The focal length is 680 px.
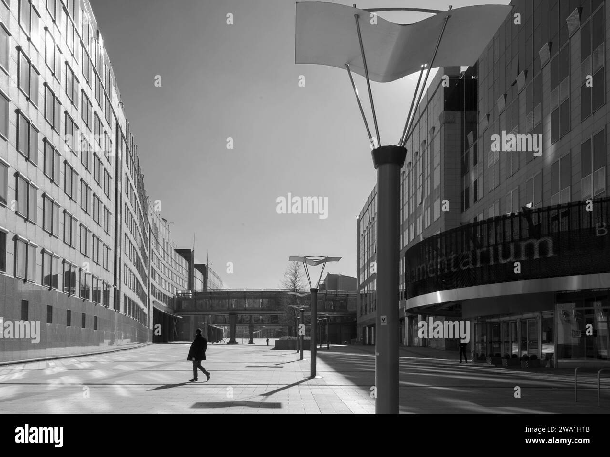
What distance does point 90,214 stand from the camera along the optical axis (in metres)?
55.8

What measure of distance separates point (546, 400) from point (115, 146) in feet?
196

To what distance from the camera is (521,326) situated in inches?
1478

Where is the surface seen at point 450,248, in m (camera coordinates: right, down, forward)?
(7.98, 1.10, 37.09)

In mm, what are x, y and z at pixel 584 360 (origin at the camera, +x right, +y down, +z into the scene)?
(12752, 6004, 30877)

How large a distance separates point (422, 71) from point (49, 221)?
121 feet

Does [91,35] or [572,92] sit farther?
[91,35]

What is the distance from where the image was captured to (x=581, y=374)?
28.3 meters

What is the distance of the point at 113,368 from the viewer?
2927cm

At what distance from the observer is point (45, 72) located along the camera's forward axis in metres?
40.0

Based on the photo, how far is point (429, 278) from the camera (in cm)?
4037

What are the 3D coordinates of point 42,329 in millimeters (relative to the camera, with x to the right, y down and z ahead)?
(-15071, 5842, 38848)

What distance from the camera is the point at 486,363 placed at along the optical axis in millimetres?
40229

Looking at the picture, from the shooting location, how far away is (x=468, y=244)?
116 feet

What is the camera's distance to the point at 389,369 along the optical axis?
8231mm

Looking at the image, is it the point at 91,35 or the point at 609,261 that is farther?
the point at 91,35

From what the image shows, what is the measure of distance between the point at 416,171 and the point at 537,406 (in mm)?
55537

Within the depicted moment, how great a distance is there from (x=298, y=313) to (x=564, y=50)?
143 feet

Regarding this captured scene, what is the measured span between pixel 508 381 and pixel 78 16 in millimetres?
40884

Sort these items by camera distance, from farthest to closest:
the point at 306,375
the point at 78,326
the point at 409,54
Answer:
the point at 78,326, the point at 306,375, the point at 409,54

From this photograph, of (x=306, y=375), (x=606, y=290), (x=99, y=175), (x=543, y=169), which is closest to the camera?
(x=306, y=375)

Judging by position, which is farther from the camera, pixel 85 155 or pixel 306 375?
pixel 85 155

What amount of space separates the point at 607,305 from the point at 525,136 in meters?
12.5
